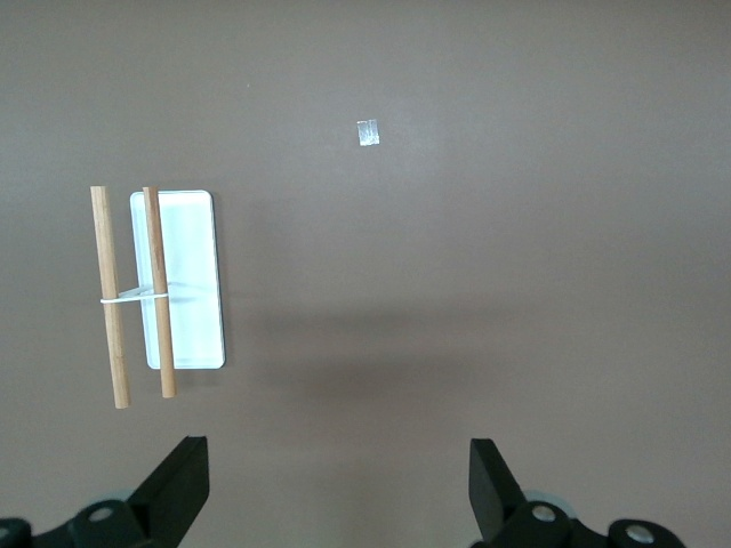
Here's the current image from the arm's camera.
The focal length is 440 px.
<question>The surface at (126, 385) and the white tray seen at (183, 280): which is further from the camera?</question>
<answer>The white tray seen at (183, 280)</answer>
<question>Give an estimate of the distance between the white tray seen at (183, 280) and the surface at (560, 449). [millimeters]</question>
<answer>572 millimeters</answer>
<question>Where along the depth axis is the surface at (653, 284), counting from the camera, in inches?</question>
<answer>23.0 inches</answer>
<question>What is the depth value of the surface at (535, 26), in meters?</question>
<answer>0.540 meters</answer>
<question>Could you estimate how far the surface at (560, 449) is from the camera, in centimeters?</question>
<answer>62.0 centimeters</answer>
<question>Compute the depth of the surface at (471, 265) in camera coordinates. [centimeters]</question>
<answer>58.6 centimeters</answer>
